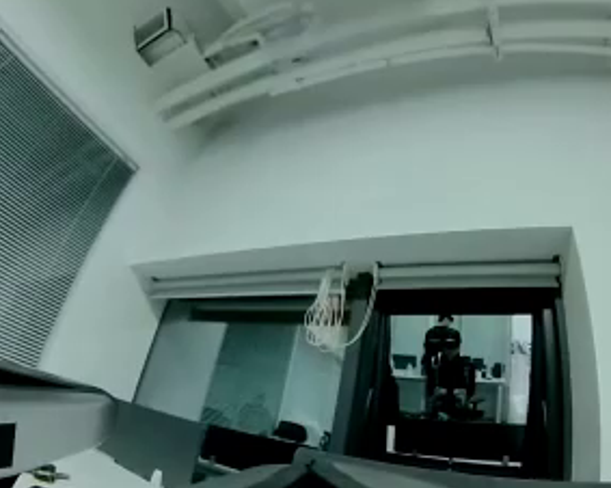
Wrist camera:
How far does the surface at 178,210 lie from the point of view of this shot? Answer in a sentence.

The camera sees the surface at 178,210 at a depth of 2.0 m.

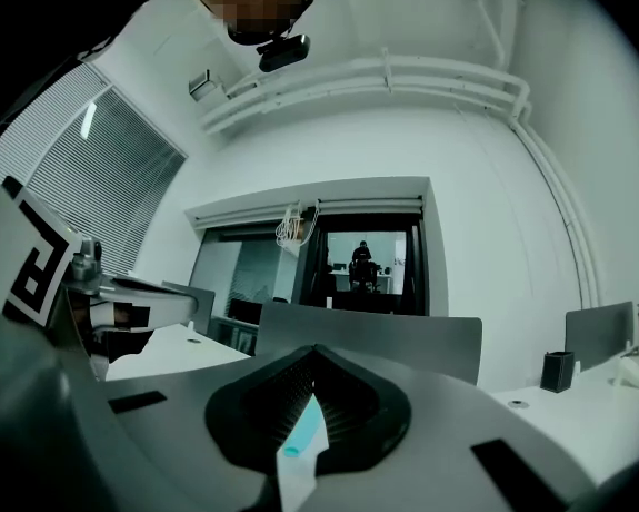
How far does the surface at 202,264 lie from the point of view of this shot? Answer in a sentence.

The camera sees the surface at 202,264 at a depth of 1.7 m.

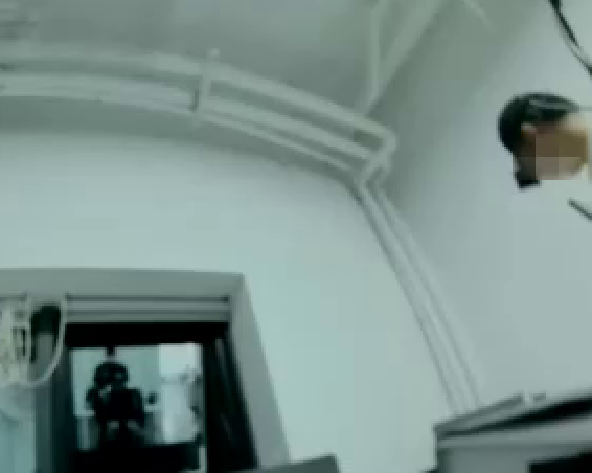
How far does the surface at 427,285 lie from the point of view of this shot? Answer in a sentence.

The camera sees the surface at 427,285 at a depth of 1.9 m.

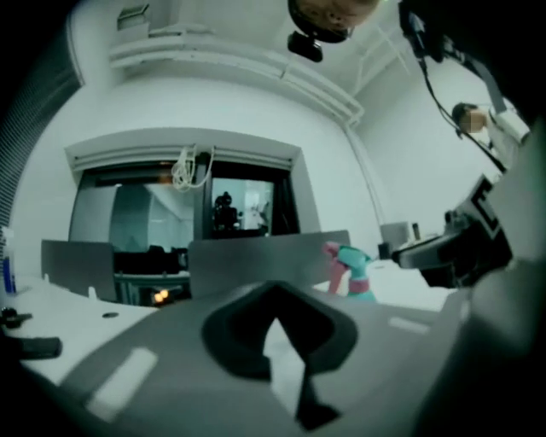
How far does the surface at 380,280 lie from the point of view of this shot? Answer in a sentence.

The camera sees the surface at 380,280 at a depth of 0.4 m.

